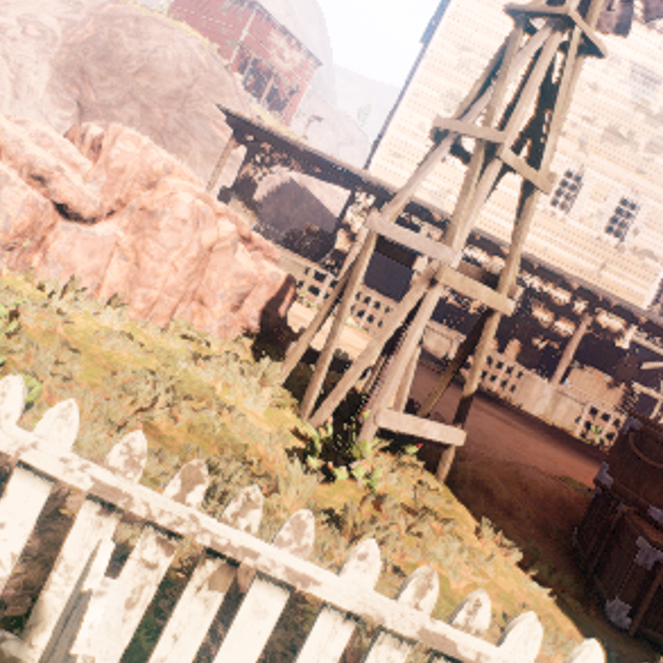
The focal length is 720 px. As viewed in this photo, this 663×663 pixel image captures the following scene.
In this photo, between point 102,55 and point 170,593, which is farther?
point 102,55

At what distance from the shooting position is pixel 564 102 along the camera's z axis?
26.7ft

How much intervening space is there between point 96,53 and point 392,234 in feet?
98.1

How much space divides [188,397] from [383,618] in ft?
14.9

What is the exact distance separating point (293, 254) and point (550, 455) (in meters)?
9.20

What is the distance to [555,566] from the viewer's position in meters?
7.78

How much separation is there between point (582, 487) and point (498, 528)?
12.6ft

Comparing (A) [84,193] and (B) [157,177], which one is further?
(B) [157,177]

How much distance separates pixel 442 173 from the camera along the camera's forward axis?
22.8 m

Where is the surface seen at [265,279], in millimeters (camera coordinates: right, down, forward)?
(-968, -813, 10638)

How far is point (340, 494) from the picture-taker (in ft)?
23.3

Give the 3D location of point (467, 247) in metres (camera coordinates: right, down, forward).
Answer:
(4.38, -2.80, 23.20)

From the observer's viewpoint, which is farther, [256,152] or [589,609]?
[256,152]

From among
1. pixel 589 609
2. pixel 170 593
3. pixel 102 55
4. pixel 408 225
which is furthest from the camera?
pixel 102 55

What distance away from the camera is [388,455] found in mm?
8674

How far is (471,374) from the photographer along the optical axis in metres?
8.58

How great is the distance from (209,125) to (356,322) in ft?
63.7

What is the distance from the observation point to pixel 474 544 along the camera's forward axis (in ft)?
23.7

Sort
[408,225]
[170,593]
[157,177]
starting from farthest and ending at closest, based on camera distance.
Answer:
[408,225] → [157,177] → [170,593]

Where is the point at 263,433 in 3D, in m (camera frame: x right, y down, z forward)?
(-0.69, 0.98, 7.46)

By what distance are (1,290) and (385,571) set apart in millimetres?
4414

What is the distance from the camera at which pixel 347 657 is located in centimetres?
438

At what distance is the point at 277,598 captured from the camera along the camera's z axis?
2926 mm
